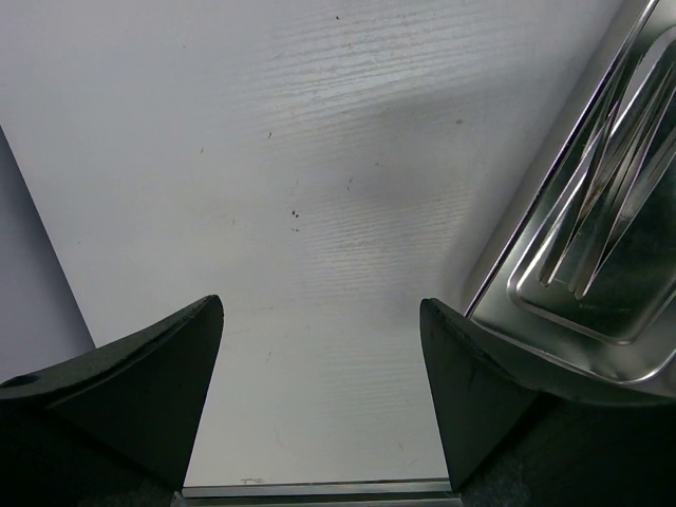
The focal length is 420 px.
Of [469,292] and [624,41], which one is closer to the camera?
[624,41]

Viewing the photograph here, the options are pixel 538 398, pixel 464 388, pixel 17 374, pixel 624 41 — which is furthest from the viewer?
pixel 17 374

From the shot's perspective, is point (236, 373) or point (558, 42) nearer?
point (558, 42)

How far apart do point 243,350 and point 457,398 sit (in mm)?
226

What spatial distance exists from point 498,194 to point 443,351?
157 mm

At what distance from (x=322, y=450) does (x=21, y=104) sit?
32.2 cm

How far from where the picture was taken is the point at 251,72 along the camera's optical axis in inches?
9.39

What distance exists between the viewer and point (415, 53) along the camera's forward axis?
226mm

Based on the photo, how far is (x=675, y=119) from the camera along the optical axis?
0.222 m

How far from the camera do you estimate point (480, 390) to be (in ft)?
0.289

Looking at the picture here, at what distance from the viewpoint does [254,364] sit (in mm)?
309

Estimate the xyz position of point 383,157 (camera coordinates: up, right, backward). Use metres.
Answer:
(0.060, 0.029, -0.247)

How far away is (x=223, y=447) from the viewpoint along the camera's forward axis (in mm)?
341

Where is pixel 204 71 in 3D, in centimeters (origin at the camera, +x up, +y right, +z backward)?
(10.9, -7.7, -24.1)

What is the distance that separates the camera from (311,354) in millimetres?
300

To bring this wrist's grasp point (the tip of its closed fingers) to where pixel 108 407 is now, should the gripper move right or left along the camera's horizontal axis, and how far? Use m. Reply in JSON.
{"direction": "left", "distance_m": 0.037}

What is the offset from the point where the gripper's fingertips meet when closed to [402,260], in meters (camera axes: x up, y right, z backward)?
(0.016, 0.048, -0.118)

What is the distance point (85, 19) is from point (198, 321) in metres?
0.222

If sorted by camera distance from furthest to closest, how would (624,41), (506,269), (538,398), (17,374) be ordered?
(17,374) > (506,269) > (624,41) > (538,398)

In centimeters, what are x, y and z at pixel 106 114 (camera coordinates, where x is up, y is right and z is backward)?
(9.0, -14.3, -25.6)

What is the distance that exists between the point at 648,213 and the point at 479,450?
22.4 cm

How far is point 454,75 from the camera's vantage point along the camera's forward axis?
227 mm

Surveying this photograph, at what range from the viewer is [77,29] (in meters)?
0.241

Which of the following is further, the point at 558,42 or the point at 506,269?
the point at 506,269

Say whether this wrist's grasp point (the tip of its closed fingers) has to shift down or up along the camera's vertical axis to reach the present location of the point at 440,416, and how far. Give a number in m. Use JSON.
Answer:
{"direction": "down", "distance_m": 0.030}

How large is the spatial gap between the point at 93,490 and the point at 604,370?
300 millimetres

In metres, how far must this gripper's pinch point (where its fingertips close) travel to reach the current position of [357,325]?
0.143
